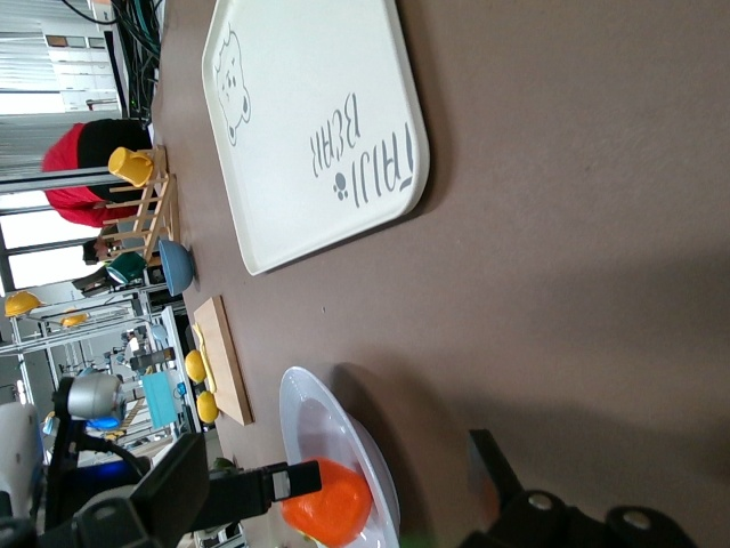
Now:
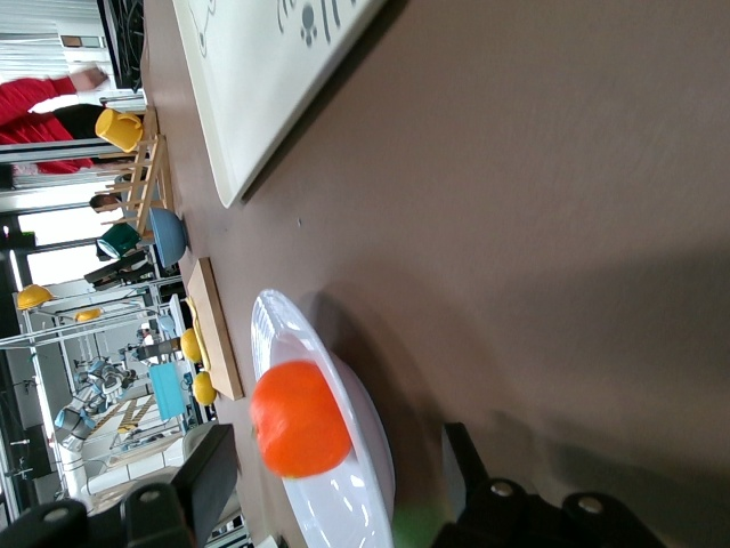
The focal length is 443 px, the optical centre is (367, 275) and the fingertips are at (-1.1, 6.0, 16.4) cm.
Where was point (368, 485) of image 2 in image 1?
[387, 533]
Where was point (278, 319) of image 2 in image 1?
[306, 390]
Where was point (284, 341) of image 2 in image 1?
[311, 408]
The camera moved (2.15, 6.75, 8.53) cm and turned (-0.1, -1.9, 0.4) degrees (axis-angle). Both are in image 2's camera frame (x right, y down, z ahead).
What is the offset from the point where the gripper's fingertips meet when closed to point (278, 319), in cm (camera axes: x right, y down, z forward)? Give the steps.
In image 1: (306, 390)
Lens distortion: small
With the camera's turn undone = (306, 390) rotated by (0.1, 1.9, -0.4) degrees = (322, 389)
Shift in y = 389 - 319 = 70 px
Pixels from centre = 389 - 275 = 114 px
Depth = (focal length · move down - pixels from centre · move ahead) / shift = (443 · 6.75 - 114 · 8.53) / 70 = (2990.25 - 972.42) / 70 = 2017.83 / 70 = 28.8 cm
Right of the camera = (x - centre x) · depth / focal length = (278 - 367) · 28.8 / 443 = -5.8 cm
Down from the camera = (y - centre y) · depth / focal length = (319 - 275) · 28.8 / 443 = 2.9 cm
From the fingertips = (right, down, depth) - fingertips = (-5.8, 2.9, 28.8) - (-1.1, 6.0, 16.4) = (-4.7, -3.1, 12.4) cm
Between the fingers? no
